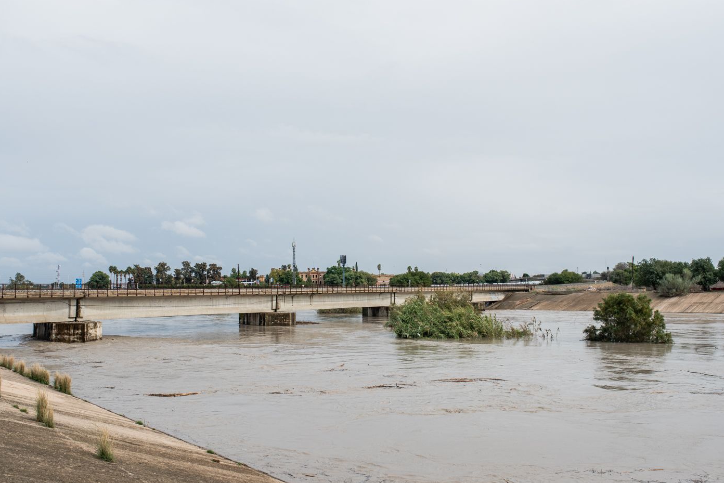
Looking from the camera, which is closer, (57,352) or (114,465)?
(114,465)

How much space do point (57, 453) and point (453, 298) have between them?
5874 cm

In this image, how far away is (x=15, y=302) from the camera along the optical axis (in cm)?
5324

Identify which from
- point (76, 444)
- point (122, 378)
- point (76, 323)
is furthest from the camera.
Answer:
point (76, 323)

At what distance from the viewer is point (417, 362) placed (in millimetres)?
40146

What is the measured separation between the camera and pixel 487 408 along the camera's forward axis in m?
24.0

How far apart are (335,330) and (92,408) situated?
52.9 m

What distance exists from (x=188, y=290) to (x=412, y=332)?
2469 centimetres

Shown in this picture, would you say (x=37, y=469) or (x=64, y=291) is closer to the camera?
(x=37, y=469)

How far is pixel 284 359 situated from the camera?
43425mm

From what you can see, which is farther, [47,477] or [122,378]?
[122,378]

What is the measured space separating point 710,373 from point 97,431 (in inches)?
1236

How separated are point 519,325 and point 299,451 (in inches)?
2308

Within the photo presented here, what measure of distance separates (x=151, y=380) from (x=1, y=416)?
19.0m

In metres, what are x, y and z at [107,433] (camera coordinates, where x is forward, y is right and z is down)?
(12.53, -5.05, 3.81)

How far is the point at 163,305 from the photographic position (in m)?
65.9

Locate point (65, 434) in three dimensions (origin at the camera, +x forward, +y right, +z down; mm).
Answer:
(13700, -6434, 4190)

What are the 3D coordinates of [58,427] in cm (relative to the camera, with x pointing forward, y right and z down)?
(1446, -695, 427)

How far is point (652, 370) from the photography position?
1379 inches

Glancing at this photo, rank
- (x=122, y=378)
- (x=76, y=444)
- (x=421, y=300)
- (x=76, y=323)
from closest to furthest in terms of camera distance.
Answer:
(x=76, y=444)
(x=122, y=378)
(x=76, y=323)
(x=421, y=300)

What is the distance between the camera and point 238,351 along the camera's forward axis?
49231 millimetres

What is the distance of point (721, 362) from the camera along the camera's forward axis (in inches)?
1504

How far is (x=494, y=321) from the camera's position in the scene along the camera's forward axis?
198 feet
